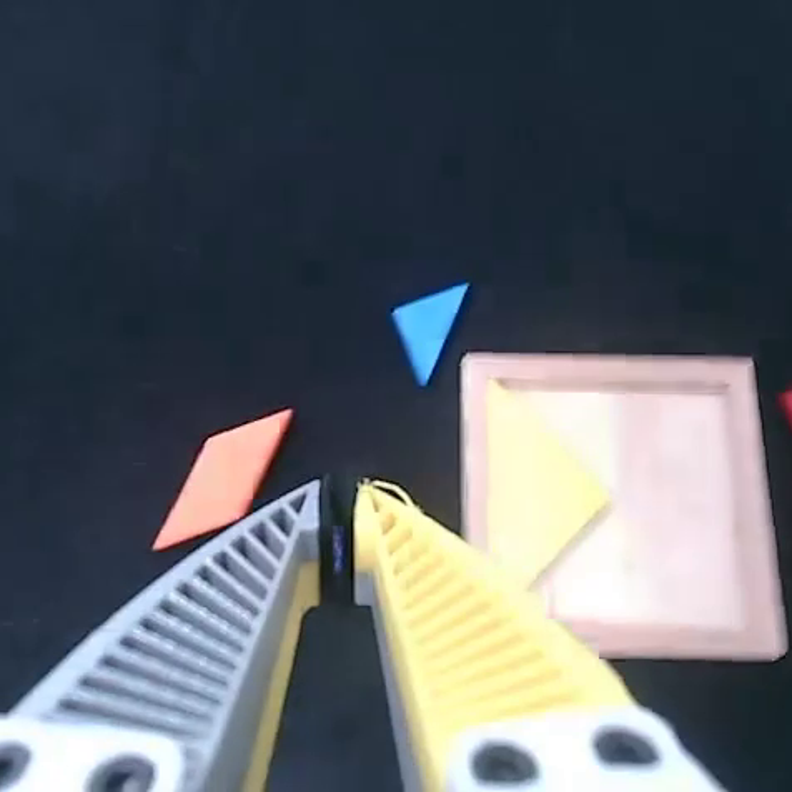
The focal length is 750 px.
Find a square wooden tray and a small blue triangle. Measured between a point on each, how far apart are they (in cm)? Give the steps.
Square wooden tray: at (611, 371), depth ≈ 31.8 cm
Small blue triangle: at (430, 326), depth ≈ 32.4 cm
Difference in the image plane ≈ 7.8 cm
Depth difference = 32.4 − 31.8 = 0.6 cm
Distance = √(difference in the image plane² + depth difference²) = √(7.8² + 0.6²) = 7.8 cm
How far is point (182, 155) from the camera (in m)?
0.344
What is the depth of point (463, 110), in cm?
34.7
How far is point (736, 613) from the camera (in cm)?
30.2
